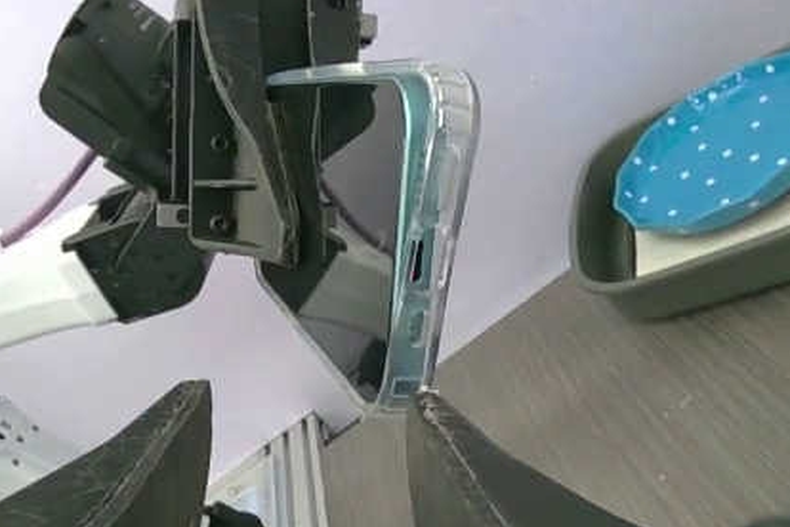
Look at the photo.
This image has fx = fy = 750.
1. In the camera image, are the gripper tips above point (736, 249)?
No.
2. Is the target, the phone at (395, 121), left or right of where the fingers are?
right
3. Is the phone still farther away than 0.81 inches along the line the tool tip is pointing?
Yes.
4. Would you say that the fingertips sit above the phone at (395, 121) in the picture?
No.
